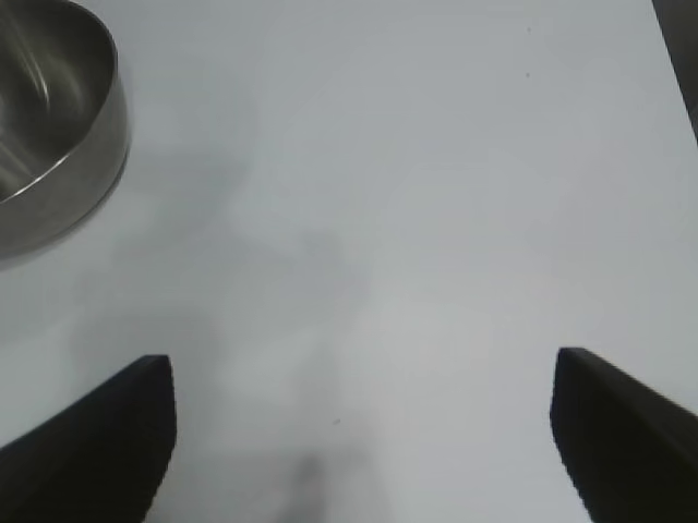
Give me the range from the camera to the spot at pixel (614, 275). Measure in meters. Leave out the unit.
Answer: 0.360
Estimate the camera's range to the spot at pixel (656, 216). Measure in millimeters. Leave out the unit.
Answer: 383
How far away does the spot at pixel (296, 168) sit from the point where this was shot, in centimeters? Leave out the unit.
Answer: 40.8
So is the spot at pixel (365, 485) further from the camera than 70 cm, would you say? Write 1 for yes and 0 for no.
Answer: 0
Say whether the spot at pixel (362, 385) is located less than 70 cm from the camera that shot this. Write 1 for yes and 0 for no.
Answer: 1
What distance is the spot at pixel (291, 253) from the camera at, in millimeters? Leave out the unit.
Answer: 371
